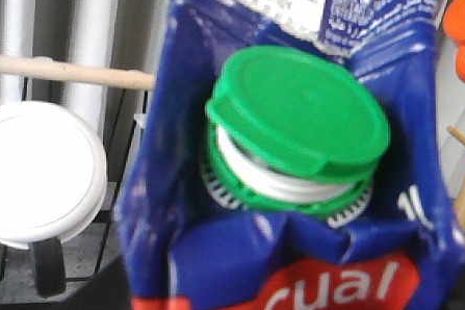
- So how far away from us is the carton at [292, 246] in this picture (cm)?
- 7.1 centimetres
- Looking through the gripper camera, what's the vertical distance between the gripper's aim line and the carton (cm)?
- up 2.9 centimetres
